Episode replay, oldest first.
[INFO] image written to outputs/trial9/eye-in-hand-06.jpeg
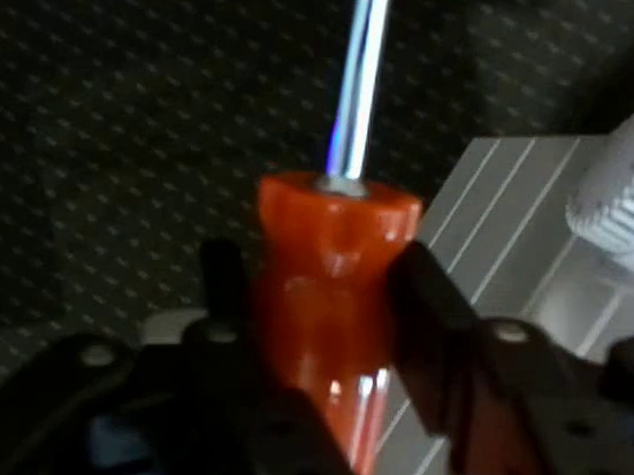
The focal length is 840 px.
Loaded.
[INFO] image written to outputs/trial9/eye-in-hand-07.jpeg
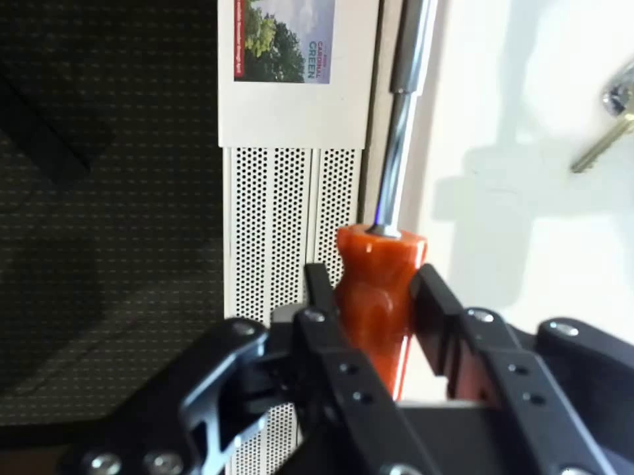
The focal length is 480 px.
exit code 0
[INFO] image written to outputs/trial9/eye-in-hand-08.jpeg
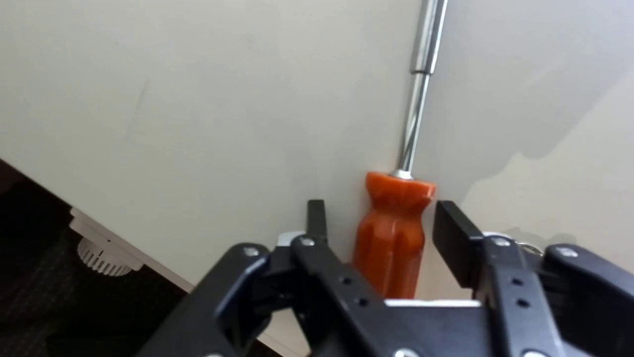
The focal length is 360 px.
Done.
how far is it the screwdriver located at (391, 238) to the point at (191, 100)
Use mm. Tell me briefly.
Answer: Estimated: 106 mm.
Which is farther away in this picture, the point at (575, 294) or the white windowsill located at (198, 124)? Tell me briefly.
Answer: The farther one is the white windowsill located at (198, 124).
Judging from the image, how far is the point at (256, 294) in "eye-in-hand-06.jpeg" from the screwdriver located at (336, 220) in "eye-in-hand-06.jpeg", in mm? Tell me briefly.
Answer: About 22 mm, straight-line.
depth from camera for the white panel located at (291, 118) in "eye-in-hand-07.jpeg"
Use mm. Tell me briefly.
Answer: Maybe 395 mm.
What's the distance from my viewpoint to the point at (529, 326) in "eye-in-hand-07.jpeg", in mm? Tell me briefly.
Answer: I'd estimate 278 mm.
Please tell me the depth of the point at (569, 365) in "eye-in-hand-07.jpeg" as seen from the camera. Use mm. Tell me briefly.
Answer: 118 mm from the camera.
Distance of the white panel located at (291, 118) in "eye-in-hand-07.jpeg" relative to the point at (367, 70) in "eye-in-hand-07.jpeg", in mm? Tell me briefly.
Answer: That's roughly 71 mm.
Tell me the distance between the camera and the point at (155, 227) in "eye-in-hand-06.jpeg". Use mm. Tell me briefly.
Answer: Roughly 935 mm from the viewpoint.
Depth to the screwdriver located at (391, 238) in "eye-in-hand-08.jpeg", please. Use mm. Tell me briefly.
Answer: 160 mm, roughly.
